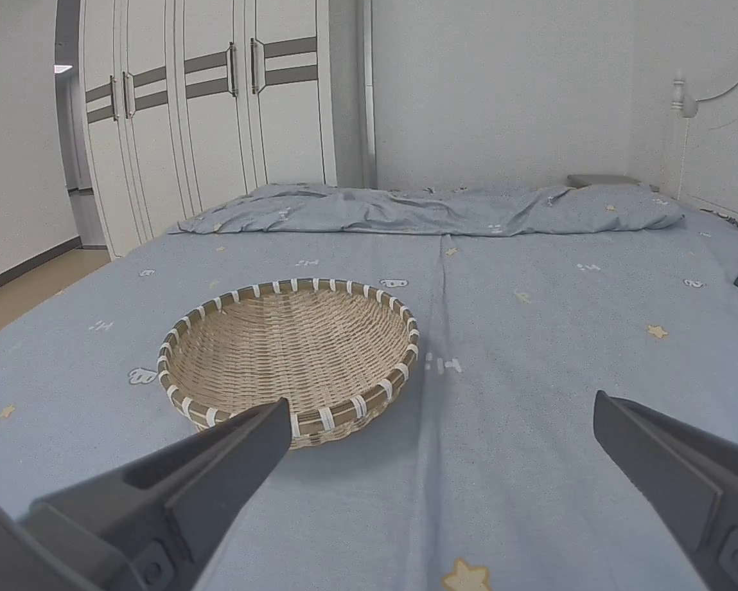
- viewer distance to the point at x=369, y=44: 150.1 cm.
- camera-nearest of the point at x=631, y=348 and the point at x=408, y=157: The point at x=631, y=348.
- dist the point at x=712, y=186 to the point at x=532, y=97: 106.6 cm.
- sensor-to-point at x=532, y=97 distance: 146.3 cm.
